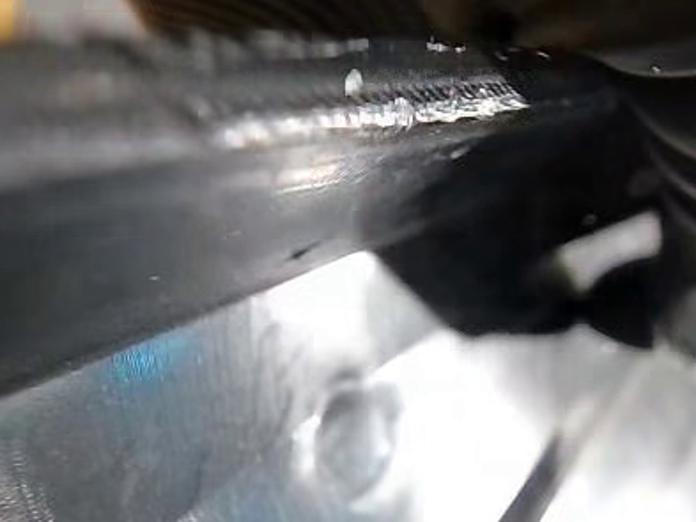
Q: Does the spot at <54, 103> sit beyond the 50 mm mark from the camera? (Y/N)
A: N
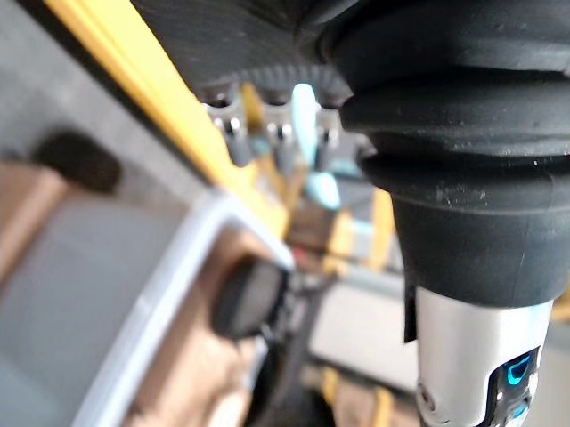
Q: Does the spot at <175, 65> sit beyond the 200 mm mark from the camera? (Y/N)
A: N
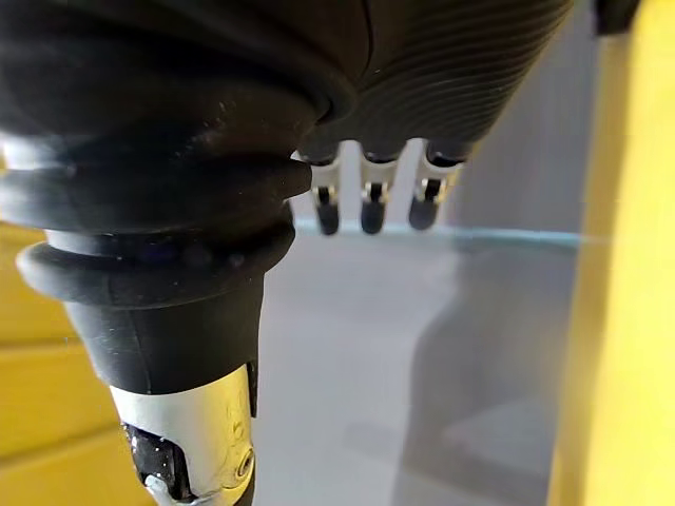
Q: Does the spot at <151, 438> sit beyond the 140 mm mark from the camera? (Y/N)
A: N
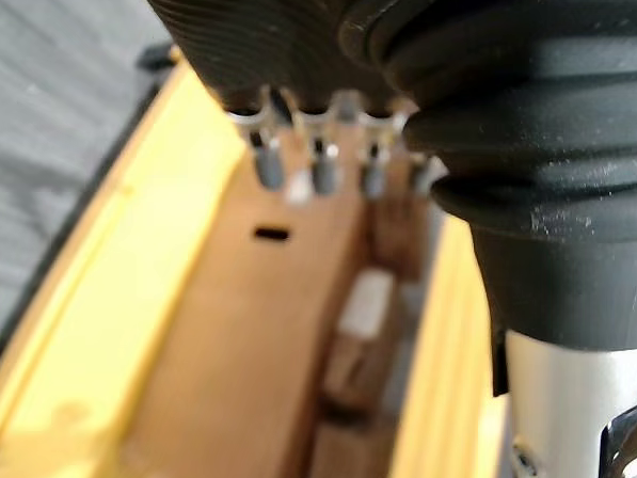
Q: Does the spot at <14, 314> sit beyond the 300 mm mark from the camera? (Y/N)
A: Y
